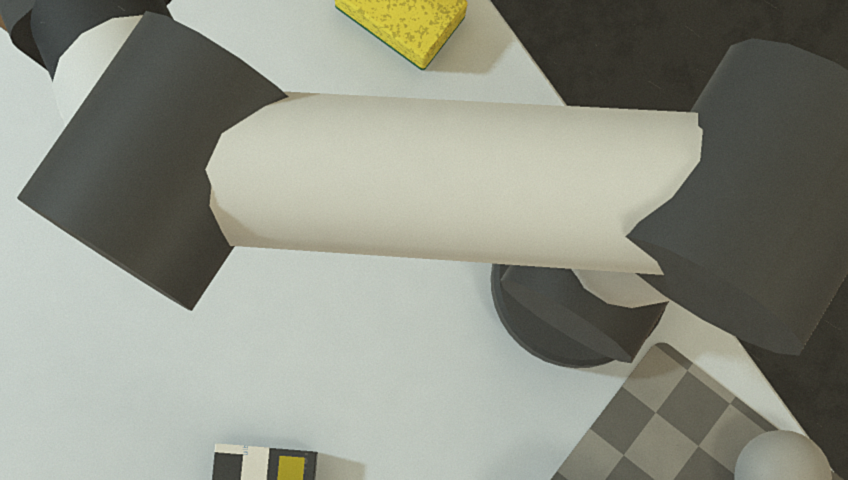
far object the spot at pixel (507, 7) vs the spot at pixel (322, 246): The spot at pixel (507, 7)
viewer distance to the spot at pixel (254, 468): 107.9 cm
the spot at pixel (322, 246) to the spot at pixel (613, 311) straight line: 27.9 cm
